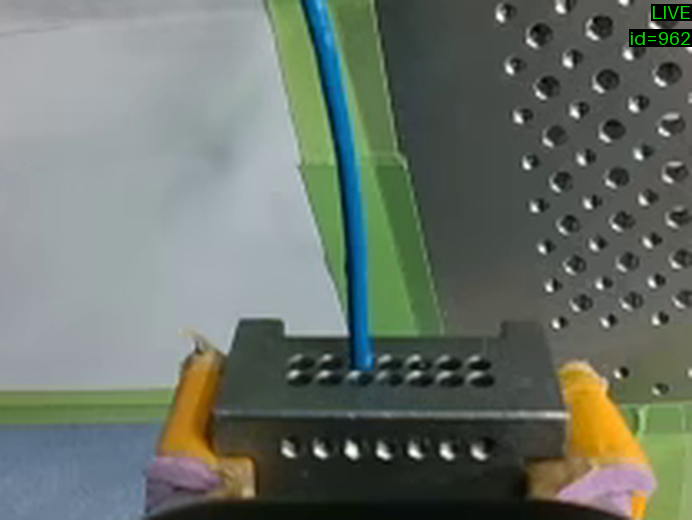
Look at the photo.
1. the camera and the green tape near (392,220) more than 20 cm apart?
yes
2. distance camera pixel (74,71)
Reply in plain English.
About 39.6 cm.
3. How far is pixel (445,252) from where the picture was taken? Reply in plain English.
Its depth is about 40.1 cm.
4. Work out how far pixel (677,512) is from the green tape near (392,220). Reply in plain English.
Straight line: 17.8 cm.
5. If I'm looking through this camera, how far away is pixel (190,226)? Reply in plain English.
It's roughly 42.7 cm from the lens.
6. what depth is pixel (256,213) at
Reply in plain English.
Its depth is about 41.2 cm.
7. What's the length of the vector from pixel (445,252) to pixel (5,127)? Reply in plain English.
Looks like 19.5 cm.
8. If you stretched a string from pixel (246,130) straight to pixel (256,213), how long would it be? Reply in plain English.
Straight line: 4.0 cm.
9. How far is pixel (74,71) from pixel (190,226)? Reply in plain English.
Best guess: 7.9 cm.
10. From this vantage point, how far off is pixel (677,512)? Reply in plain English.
It's 42.7 cm away.
